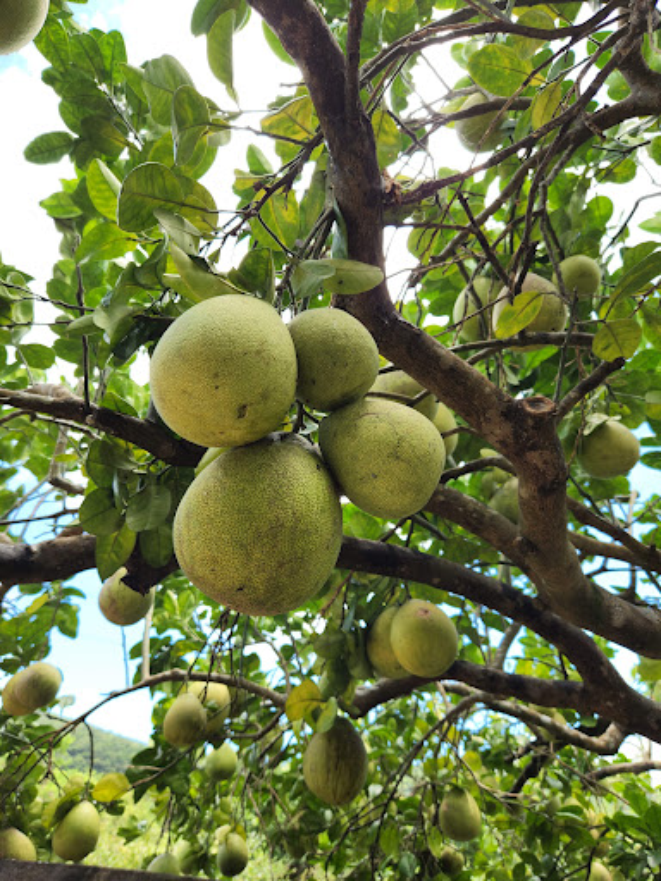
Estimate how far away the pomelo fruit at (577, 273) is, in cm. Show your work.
Edge pixels: (580, 254), (580, 297)
Real span ≈ 15.8 cm
Apparent span = 297 − 254 = 43 px
Focal length ≈ 620 px
Depth = focal length × real span ÷ apparent span = 620 × 15.8 ÷ 43 = 227.8 cm
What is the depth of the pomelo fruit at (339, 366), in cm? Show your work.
Edge pixels: (327, 307), (327, 412)
Real span ≈ 18.0 cm
Apparent span = 412 − 307 = 105 px
Depth = focal length × real span ÷ apparent span = 620 × 18.0 ÷ 105 = 106.3 cm
